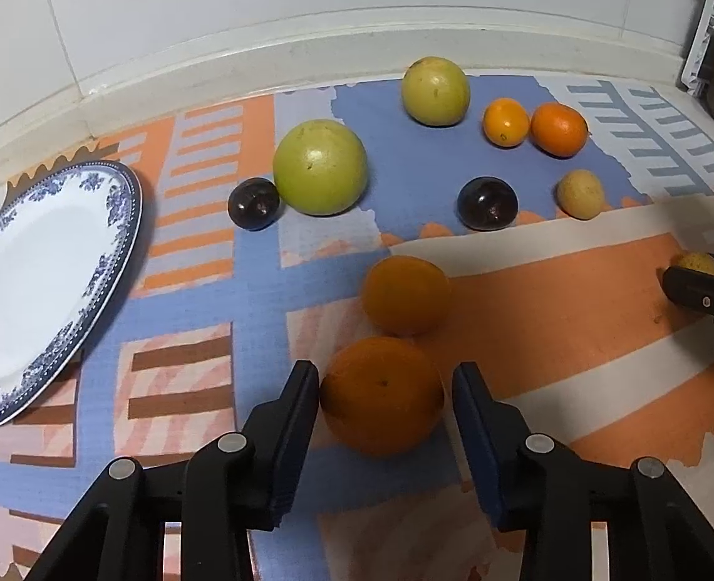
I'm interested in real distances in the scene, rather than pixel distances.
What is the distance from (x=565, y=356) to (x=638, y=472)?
9.1 cm

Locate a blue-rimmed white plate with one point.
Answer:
(46,286)

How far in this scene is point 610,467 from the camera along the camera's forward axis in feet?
0.223

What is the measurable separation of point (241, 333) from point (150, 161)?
0.181 m

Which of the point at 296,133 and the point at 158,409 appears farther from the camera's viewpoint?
the point at 296,133

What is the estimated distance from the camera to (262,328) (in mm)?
165

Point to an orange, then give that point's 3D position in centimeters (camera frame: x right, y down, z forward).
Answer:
[382,393], at (0.7, 3.1, 11.1)

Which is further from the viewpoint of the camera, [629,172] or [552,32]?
[552,32]

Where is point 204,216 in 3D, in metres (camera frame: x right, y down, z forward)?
(-0.089, -0.042, 0.210)

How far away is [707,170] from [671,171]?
0.062 m

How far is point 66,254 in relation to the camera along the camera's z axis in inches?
7.81

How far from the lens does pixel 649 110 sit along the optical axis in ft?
0.912

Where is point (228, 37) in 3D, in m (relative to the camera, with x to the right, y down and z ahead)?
(-0.116, -0.216, 0.268)

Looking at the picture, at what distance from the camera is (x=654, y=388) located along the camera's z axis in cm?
13.0

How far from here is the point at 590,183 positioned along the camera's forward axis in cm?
17.8

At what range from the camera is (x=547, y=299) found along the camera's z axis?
163 mm

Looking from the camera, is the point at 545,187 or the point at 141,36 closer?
the point at 545,187

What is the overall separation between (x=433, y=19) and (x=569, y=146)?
185 millimetres

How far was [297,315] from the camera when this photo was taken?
16.7 cm
